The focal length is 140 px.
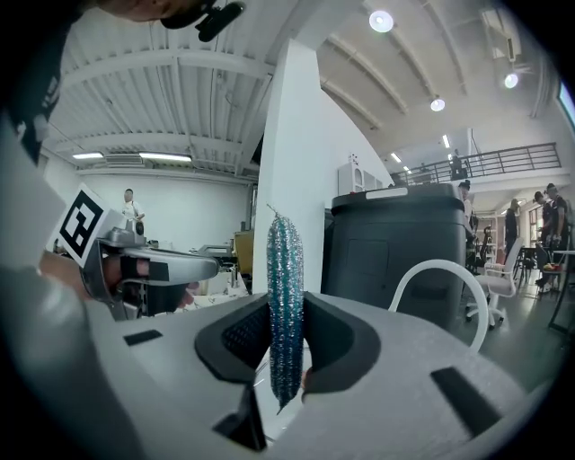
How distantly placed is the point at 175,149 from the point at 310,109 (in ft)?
11.212

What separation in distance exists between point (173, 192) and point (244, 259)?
362.4cm

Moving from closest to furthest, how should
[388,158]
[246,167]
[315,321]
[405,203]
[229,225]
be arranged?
[315,321] → [405,203] → [246,167] → [229,225] → [388,158]

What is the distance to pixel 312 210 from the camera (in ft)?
1.736

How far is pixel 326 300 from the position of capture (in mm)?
86

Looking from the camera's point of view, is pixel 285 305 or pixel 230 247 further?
pixel 230 247

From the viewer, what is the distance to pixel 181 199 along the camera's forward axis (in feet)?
10.832

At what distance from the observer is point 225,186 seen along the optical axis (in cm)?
386.4

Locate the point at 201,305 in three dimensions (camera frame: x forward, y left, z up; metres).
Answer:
(0.564, 0.454, -0.410)

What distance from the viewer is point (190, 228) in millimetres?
3407

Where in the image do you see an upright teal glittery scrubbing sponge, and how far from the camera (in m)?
(286, 270), 0.092 m

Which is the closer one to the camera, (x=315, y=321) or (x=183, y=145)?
(x=315, y=321)

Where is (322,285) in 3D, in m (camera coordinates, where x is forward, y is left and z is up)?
(0.641, -0.168, -0.302)

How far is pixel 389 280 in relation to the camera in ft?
1.254

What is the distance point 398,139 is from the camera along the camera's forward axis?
3859 millimetres

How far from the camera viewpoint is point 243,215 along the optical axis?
404.7cm

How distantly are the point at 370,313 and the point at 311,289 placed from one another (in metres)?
0.518

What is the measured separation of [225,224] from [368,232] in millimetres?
4030
